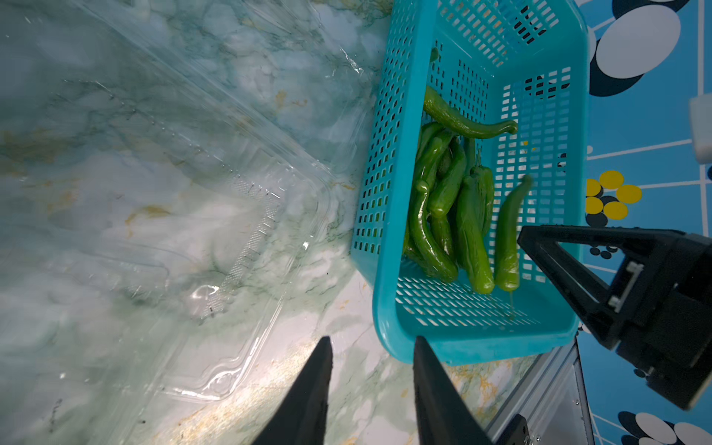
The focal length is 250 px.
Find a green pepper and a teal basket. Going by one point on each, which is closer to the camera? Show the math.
Green pepper: pixel (505, 237), depth: about 22.5 cm
Teal basket: pixel (510, 67), depth: about 35.6 cm
Comparison: 22.5 < 35.6
Closer: green pepper
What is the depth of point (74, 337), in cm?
13.7
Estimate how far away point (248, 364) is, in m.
0.18
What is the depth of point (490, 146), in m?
0.36
